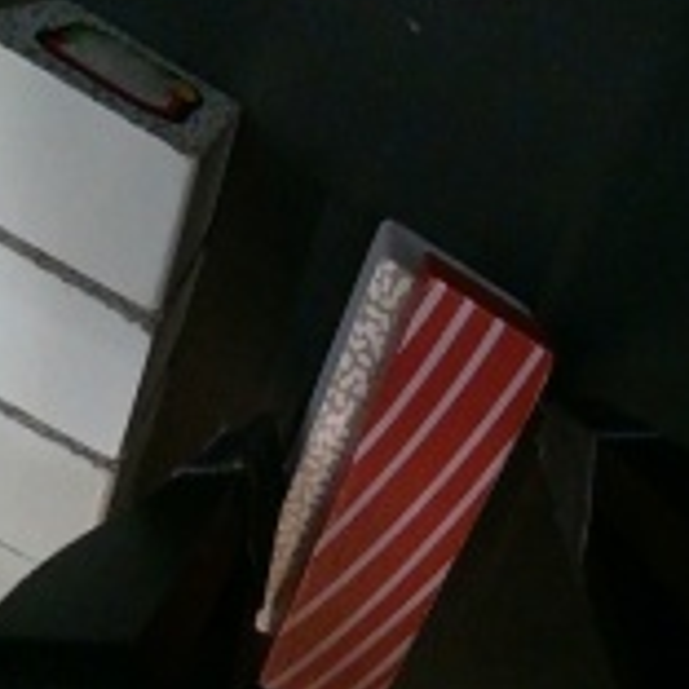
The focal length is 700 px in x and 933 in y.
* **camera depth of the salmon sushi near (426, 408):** 134 mm
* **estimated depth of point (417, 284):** 132 mm
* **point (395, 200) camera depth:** 149 mm
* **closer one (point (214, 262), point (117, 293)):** Point (117, 293)
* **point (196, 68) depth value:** 146 mm
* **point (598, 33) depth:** 136 mm
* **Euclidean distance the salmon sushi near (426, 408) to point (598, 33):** 66 mm
